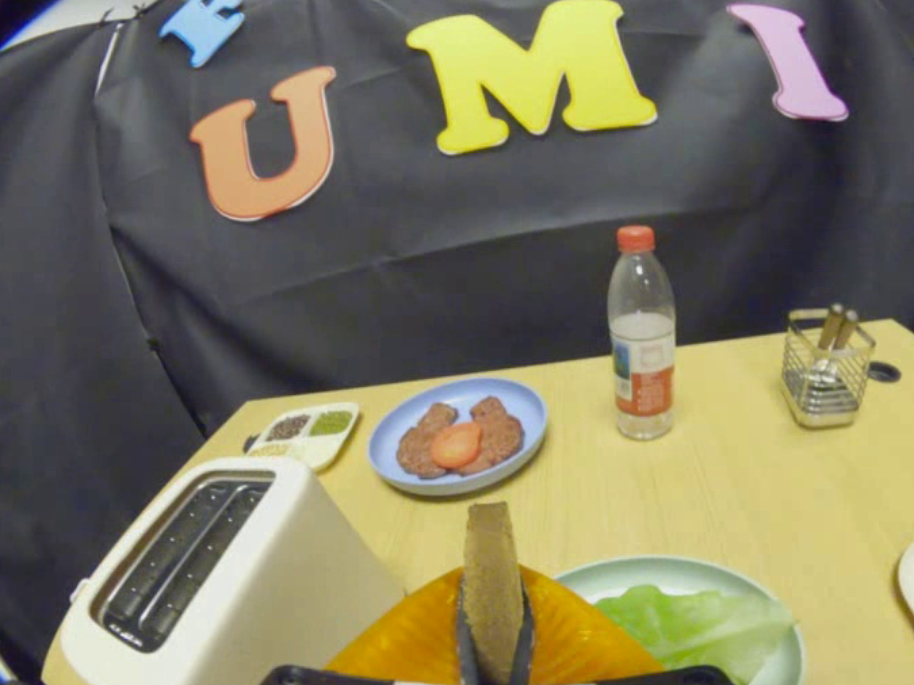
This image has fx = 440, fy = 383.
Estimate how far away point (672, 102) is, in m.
0.53
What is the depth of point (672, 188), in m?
0.61
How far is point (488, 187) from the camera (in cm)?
65.0
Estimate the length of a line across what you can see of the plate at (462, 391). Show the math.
True span ≈ 21.0 cm
Opposite edges: (373, 466), (546, 408)
Apparent span = √((546 − 373)² + (466 − 408)²) = 182 px
